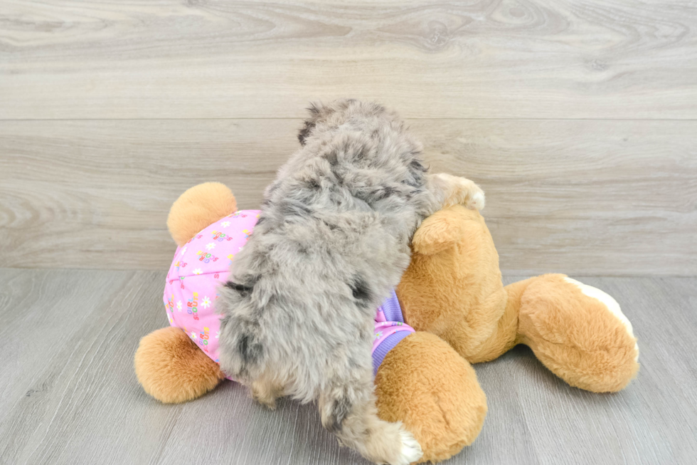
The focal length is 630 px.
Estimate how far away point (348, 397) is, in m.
0.474
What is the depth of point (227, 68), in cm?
70.6
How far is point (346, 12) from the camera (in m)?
0.674
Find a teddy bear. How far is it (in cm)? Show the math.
Pixel: (426, 329)
Edges: (166, 297), (636, 347)
Size in pixels = sqrt((636 - 166)**2 + (347 - 297)**2) = 473 px
Actual size ~ 43.0 cm
Distance = focal length * actual size / size in pixels = 630 * 43.0 / 473 = 57.3 cm
